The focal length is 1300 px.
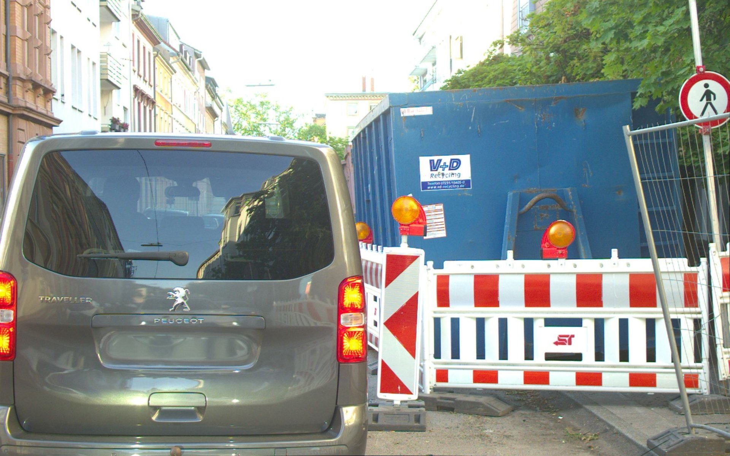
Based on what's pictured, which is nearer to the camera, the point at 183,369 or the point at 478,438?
the point at 183,369

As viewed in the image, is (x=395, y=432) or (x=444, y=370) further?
(x=444, y=370)

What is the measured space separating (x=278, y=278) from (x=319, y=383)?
0.51m

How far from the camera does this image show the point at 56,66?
3660 cm

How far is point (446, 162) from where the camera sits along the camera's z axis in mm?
11346

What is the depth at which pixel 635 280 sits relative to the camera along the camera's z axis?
31.6 feet

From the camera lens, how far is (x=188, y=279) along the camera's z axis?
19.2ft

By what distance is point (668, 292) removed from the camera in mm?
9476

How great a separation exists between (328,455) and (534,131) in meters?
6.11

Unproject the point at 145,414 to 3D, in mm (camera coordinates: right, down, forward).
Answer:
(-972, 846, 5822)

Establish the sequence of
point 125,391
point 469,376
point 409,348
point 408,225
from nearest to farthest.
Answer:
1. point 125,391
2. point 409,348
3. point 469,376
4. point 408,225

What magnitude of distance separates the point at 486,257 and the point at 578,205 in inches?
40.1

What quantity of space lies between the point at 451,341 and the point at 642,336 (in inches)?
66.8

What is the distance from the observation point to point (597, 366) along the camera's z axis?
12.1 metres

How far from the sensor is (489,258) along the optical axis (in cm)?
1133

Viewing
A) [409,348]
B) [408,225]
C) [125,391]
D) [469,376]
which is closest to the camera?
[125,391]

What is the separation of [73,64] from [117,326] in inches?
1425

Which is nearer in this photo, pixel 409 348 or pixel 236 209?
pixel 236 209

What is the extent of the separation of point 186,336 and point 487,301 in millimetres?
4499

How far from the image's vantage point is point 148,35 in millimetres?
62027

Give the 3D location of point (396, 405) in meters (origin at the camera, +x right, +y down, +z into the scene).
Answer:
(0.25, 1.33, 9.58)

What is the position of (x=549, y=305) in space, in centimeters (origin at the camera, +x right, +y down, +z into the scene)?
(141, 61, 982)

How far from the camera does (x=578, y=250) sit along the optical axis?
11375 mm
